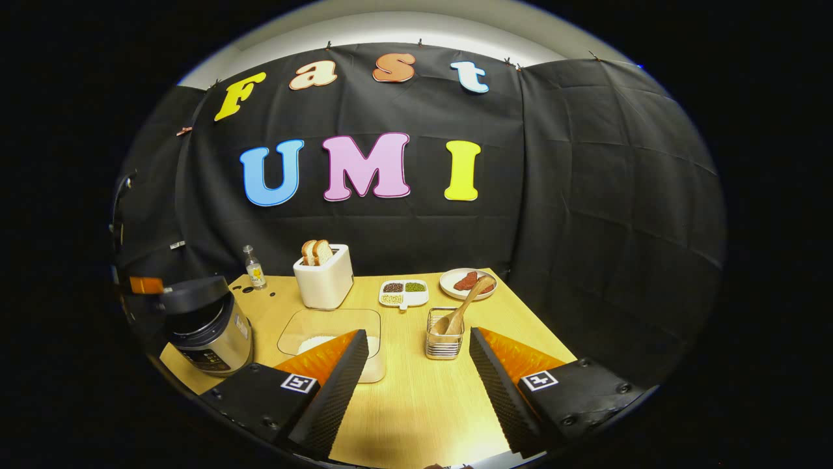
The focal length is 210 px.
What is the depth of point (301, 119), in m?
0.634
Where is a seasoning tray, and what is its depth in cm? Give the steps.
Position in the image: (414, 298)
Endpoints: (379, 295), (428, 295)
Size in the image = 428 - 379 = 49 px
True size ≈ 15.8 cm
Distance from the camera = focal length · true size / size in the image = 210 · 15.8 / 49 = 67.7 cm
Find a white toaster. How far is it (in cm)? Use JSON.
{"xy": [325, 281], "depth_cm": 53.2}
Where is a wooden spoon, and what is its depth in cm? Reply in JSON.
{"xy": [450, 324], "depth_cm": 37.8}
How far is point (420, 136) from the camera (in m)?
0.812
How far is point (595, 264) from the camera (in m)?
0.690
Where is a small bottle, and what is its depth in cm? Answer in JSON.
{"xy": [252, 264], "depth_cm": 59.9}
